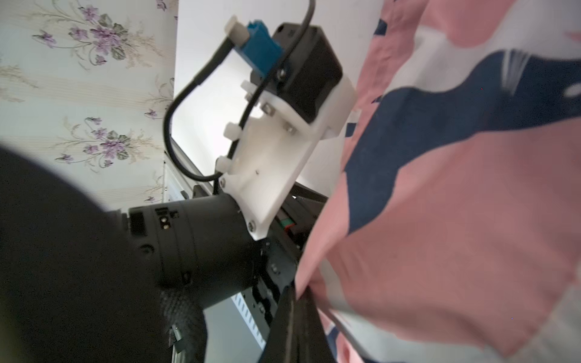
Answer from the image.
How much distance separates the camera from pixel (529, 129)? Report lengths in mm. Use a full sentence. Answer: The camera sees pixel (529, 129) at a depth of 90 millimetres.
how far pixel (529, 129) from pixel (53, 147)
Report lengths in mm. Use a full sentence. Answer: Pixel (529, 129) and pixel (53, 147) sit about 669 millimetres from each other.
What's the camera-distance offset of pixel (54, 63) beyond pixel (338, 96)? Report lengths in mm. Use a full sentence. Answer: Measured from the camera, pixel (54, 63) sits behind pixel (338, 96) by 262 millimetres.
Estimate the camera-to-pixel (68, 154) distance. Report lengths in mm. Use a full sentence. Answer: The distance between the lens and pixel (68, 154) is 431 millimetres.
